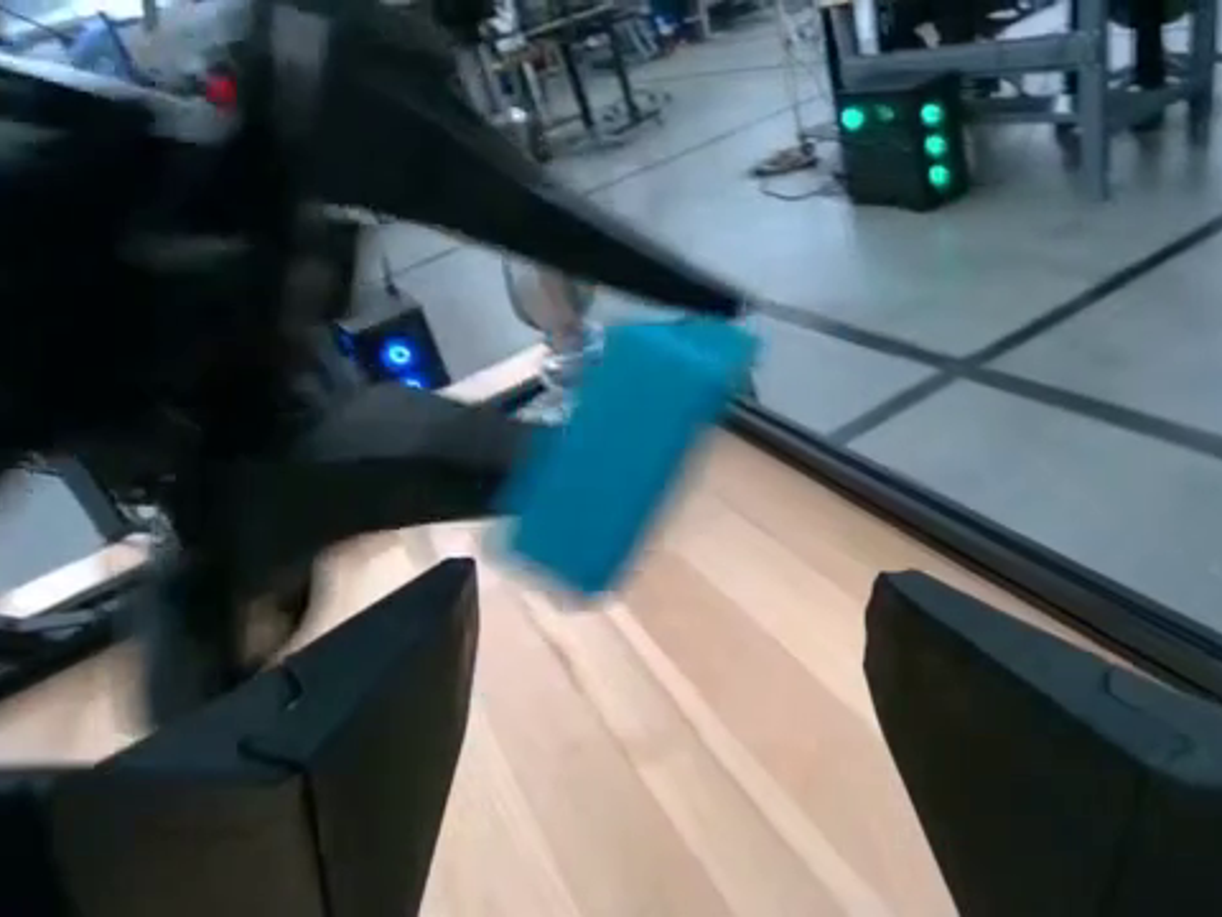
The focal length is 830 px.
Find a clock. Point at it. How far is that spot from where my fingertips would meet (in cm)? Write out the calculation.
Where the fingertips would meet: pixel (679, 593), depth ≈ 10.9 cm
Clock: pixel (630, 447), depth ≈ 10.1 cm
Forward = object depth - fingertip depth = 10.1 - 10.9 = -0.8 cm
Right of the fingertips ≈ -0.7 cm
Down from the fingertips ≈ -1.9 cm
Straight-line distance = sqrt(forward^2 + right^2 + down^2) = sqrt((-0.8)^2 + (-0.7)^2 + (-1.9)^2) = 2.2 cm
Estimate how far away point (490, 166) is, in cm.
13.2
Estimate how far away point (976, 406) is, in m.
2.051
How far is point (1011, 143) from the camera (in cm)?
351.7
